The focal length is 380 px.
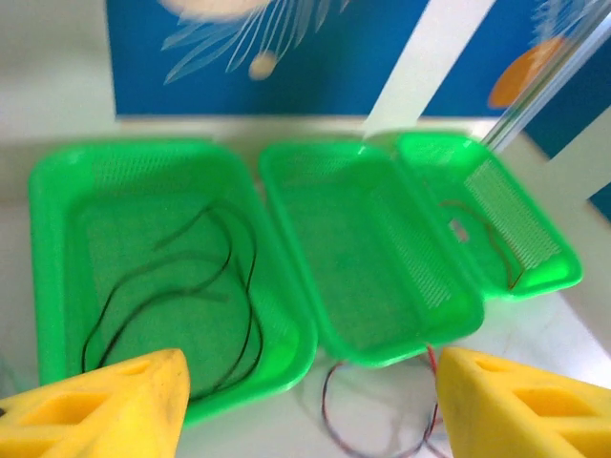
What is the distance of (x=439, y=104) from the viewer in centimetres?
73.1

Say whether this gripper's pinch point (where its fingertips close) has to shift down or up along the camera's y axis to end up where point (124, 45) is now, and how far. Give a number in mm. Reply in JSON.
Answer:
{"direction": "up", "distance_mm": 243}

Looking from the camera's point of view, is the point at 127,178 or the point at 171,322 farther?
the point at 127,178

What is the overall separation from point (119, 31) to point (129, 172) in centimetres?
18.7

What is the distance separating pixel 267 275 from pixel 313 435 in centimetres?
20.3

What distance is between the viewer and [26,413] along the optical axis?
0.210 ft

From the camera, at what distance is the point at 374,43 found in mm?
554

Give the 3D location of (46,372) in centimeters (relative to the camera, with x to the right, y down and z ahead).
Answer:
(-22.8, 12.6, 32.5)

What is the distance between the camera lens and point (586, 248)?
0.77 metres

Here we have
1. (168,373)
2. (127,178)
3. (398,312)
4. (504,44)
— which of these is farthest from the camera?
(504,44)

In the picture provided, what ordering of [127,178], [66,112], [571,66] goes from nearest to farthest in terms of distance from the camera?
1. [66,112]
2. [127,178]
3. [571,66]

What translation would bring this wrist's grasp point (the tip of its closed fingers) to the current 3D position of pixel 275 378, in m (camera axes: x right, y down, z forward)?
(-0.034, 0.122, 0.298)

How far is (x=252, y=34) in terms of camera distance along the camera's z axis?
0.47m

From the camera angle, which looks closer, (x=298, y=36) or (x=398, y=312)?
(x=298, y=36)

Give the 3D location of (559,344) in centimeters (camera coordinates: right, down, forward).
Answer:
(45.4, 20.9, 66.5)

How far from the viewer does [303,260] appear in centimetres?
48.7

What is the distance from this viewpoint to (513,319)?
66.8 centimetres

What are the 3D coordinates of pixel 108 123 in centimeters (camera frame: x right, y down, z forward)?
(-26.3, -13.9, 49.5)

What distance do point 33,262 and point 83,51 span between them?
23.6 centimetres

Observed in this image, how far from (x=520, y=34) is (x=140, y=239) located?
0.72 m

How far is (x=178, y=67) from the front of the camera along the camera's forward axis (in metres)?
0.47

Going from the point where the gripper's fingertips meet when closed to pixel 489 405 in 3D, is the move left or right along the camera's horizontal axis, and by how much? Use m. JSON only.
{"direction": "right", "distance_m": 0.032}

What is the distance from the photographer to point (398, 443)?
477 mm

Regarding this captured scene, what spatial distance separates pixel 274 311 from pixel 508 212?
55.7cm

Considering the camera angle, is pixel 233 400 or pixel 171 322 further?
pixel 171 322

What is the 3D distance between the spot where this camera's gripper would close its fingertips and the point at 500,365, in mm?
43

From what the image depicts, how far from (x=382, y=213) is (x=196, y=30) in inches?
16.60
